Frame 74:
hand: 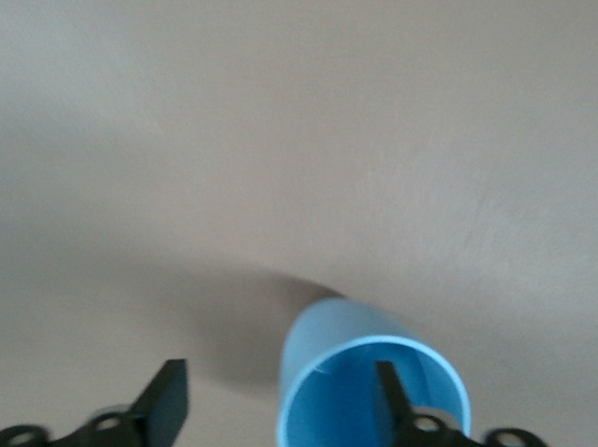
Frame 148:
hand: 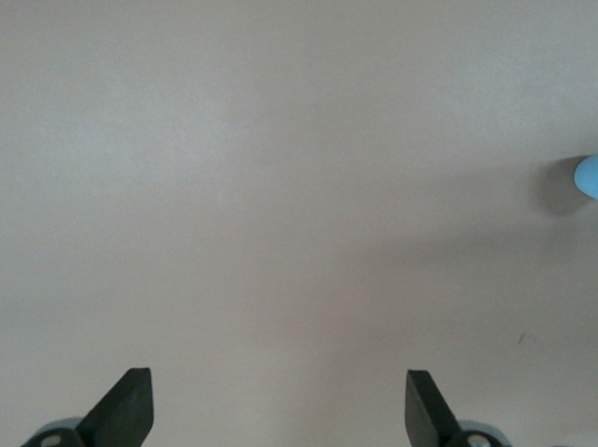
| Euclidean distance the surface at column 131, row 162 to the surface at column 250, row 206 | 17.4 cm. |
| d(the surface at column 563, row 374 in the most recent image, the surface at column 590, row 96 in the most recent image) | 41.1 cm. |
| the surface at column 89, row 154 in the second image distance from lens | 59.6 cm. |
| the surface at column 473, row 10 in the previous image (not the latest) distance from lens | 24.9 cm. |
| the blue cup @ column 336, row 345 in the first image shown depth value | 15.1 cm. |
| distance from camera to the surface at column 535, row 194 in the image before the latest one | 26.2 cm. |
